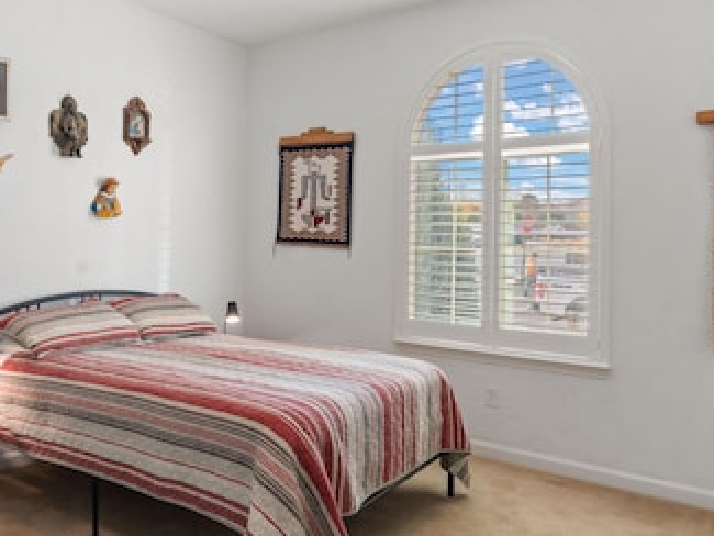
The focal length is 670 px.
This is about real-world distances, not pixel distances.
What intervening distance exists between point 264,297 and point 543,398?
7.41ft

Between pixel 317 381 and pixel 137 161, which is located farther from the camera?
pixel 137 161

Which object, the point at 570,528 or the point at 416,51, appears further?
the point at 416,51

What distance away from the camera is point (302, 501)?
2.43 m

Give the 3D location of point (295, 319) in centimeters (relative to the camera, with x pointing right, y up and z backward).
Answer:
(-49, -39, -517)

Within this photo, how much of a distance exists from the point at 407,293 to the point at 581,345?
45.4 inches

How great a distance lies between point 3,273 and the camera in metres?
3.72

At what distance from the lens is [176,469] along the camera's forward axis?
2711 mm

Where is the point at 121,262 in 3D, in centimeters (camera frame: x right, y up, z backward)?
(-161, 4, -445)

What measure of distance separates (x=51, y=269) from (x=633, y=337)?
342 centimetres

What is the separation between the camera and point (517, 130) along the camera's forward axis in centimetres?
417

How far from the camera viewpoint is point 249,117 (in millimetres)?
5413

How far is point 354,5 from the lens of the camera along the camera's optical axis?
4462 mm

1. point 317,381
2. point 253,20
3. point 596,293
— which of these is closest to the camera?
point 317,381

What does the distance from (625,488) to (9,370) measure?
337cm

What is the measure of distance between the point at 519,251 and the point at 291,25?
7.76ft

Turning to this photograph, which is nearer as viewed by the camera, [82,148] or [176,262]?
[82,148]

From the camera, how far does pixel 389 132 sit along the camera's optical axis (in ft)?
15.3

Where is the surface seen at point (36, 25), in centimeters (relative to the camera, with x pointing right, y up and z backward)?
(-194, 147, -379)

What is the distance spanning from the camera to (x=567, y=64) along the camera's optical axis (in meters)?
3.99

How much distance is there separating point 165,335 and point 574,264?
96.2 inches

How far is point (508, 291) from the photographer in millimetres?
4218

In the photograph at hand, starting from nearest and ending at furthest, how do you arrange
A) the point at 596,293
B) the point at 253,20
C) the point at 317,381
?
1. the point at 317,381
2. the point at 596,293
3. the point at 253,20
